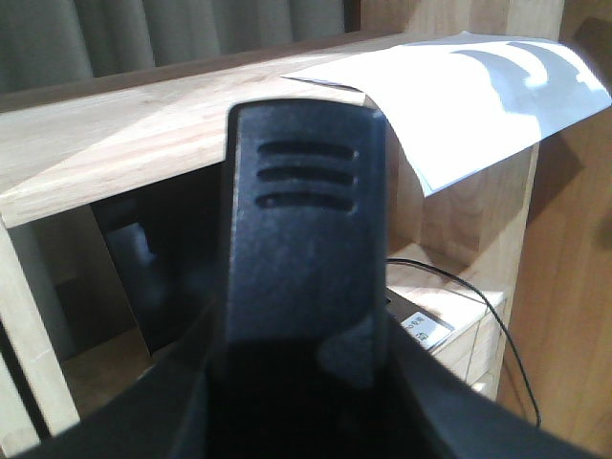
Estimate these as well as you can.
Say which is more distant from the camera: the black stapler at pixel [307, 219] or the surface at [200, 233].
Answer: the surface at [200, 233]
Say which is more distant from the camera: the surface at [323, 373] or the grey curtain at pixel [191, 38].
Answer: the grey curtain at pixel [191, 38]
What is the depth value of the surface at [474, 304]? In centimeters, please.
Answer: 66.9 centimeters
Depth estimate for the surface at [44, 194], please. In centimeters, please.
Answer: 25.3 centimeters
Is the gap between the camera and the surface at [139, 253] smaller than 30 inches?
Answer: yep
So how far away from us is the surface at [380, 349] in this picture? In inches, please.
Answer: 3.4 inches
